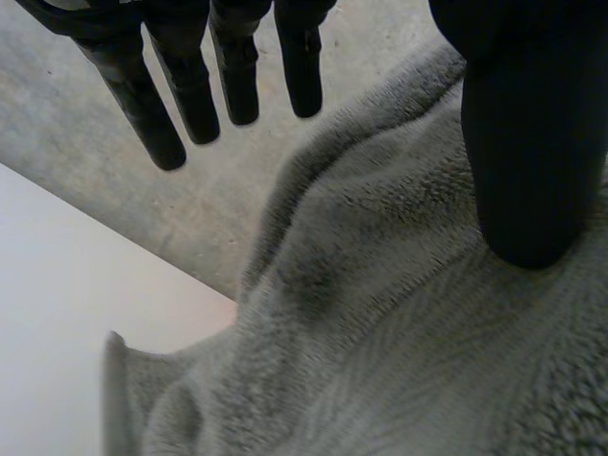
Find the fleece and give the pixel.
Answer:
(382,316)

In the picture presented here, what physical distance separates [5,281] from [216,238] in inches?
10.14

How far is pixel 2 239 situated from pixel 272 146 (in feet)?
0.991

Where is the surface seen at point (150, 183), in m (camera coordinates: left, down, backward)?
(0.192, -0.055, -0.470)

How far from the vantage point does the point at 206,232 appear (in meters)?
0.495

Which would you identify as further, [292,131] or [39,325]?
[292,131]

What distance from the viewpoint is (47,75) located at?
42.9 centimetres

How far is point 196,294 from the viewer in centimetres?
44.4

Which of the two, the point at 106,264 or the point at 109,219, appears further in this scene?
the point at 109,219

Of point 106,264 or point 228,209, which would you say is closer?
point 106,264

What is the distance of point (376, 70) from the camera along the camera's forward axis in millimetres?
503

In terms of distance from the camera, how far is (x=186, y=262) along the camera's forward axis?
1.627ft

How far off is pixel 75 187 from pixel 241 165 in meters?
0.201

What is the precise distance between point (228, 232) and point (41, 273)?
23.5cm

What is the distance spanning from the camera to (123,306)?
317mm

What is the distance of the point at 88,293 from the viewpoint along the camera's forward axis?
306mm

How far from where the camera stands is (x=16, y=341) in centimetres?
22.5

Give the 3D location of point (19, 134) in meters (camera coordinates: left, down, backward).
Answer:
(0.327, -0.107, -0.433)
